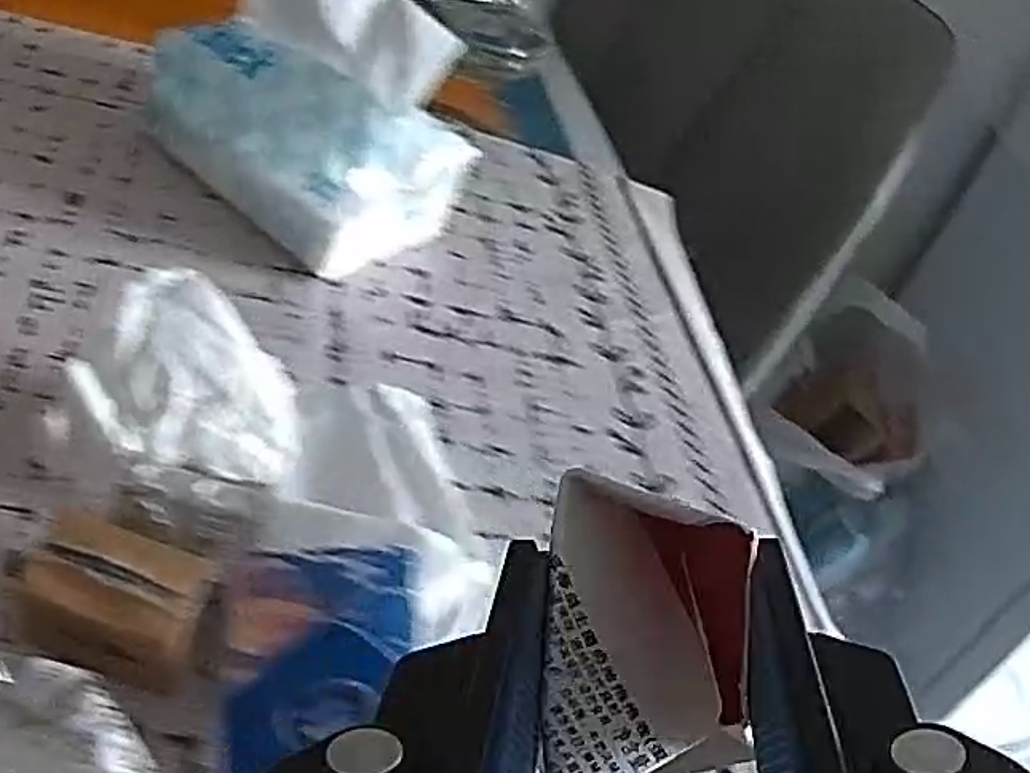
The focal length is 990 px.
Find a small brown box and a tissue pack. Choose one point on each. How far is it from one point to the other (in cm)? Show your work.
Small brown box: pixel (120, 601), depth ≈ 22.0 cm
Tissue pack: pixel (340, 176), depth ≈ 39.6 cm
Difference in the image plane ≈ 13.3 cm
Depth difference = 39.6 - 22.0 = 17.6 cm
Distance = √(difference in the image plane² + depth difference²) = √(13.3² + 17.6²) = 22.1 cm
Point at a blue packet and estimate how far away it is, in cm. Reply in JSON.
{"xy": [315, 630], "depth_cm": 24.1}
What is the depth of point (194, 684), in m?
0.237
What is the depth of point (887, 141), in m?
0.819
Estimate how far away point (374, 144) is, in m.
0.403
